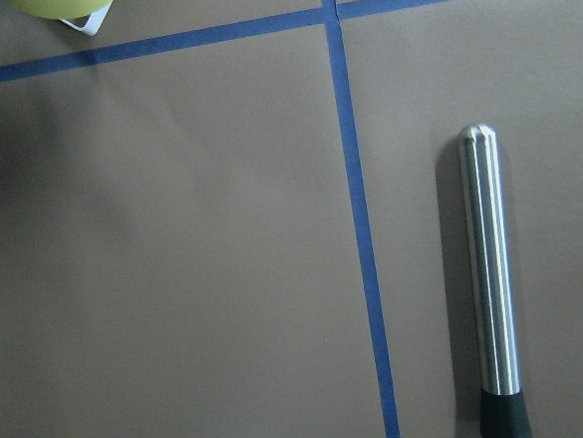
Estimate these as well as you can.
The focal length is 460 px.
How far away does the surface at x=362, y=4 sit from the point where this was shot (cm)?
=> 29.3
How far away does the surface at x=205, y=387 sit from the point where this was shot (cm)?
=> 32.8
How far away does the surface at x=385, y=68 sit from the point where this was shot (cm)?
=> 29.8
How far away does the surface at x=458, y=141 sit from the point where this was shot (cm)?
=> 29.5
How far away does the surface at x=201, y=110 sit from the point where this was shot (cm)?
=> 30.3
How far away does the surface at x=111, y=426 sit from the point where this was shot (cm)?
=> 33.3
